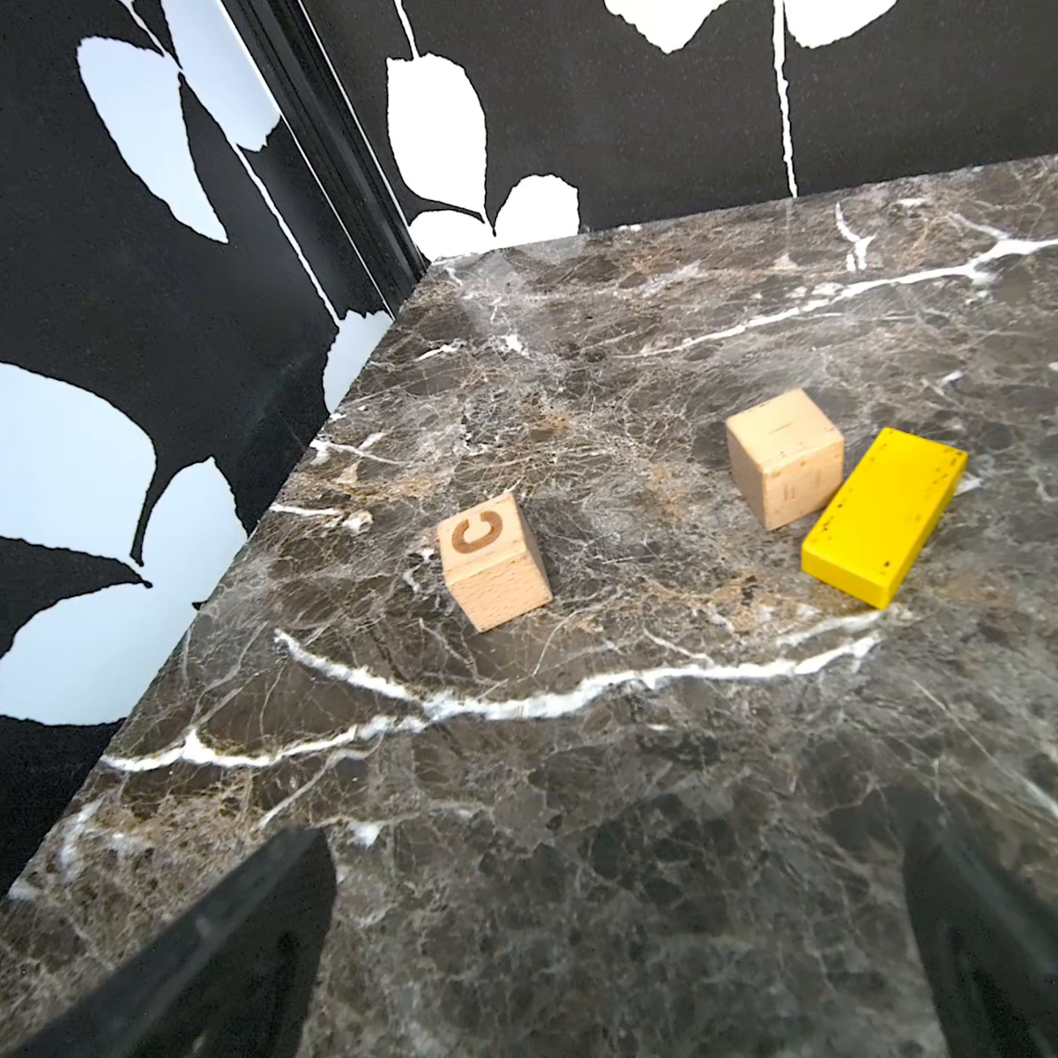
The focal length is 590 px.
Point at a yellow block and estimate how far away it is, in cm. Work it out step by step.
Pixel: (879, 519)
Edges: (838, 588), (924, 439)
Apparent span = sqrt((924 - 838)^2 + (588 - 439)^2) = 172 px
Actual span: about 5.9 cm
Depth = focal length * actual span / apparent span = 590 * 5.9 / 172 = 20.2 cm
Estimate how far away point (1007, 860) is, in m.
0.14
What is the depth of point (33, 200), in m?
0.26
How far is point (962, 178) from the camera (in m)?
0.33
